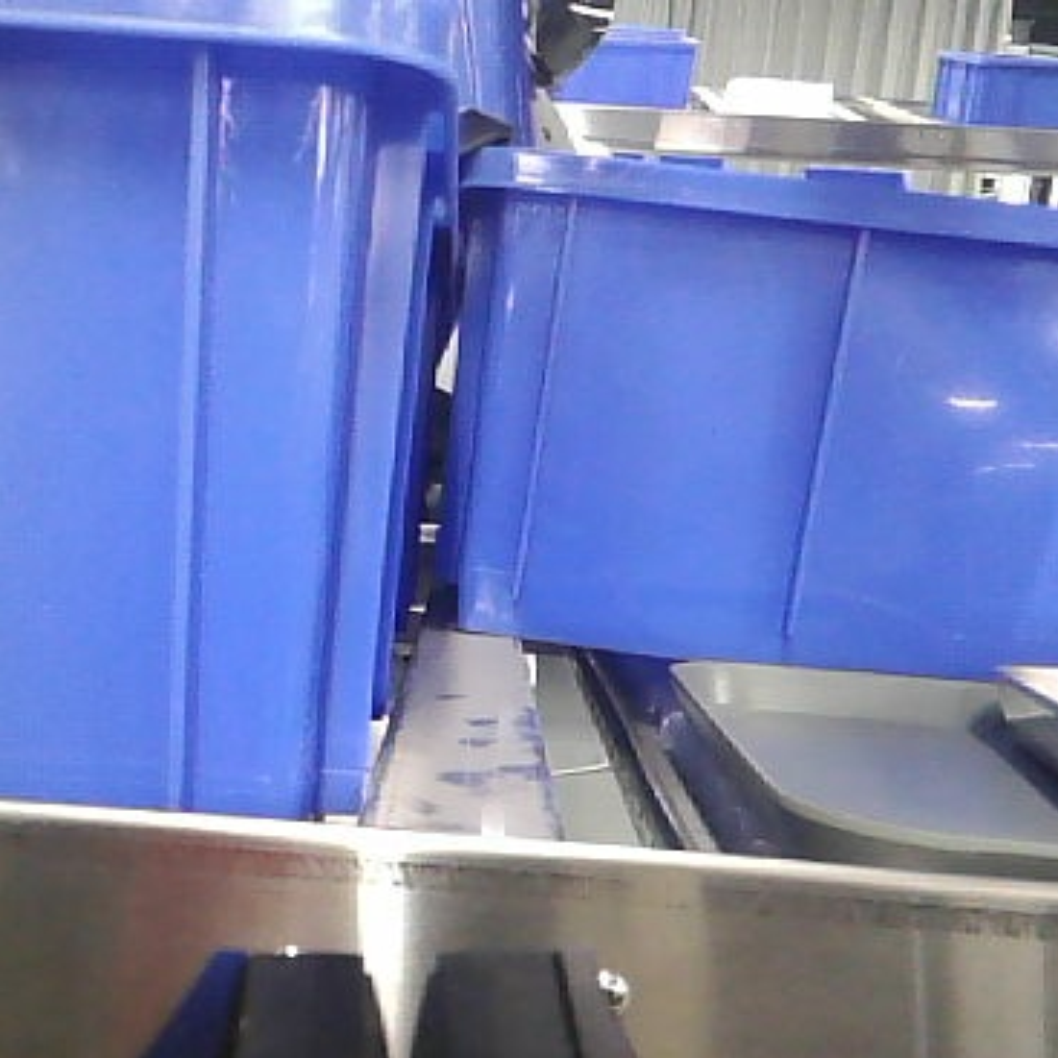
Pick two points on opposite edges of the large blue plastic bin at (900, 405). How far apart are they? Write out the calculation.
Actual span ≈ 16.8 cm
Opposite edges: (883, 667), (915, 195)
Span in the image = sqrt((915 - 883)^2 + (667 - 195)^2) = 473 px
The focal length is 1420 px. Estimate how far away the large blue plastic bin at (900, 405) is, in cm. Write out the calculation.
Distance = focal length * actual span / span in the image = 1420 * 16.8 / 473 = 50.4 cm
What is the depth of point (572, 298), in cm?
51.5
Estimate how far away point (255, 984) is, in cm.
10.2
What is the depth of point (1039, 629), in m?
0.536
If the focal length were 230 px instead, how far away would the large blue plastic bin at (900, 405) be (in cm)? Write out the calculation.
Distance = focal length * actual span / span in the image = 230 * 16.8 / 473 = 8.2 cm
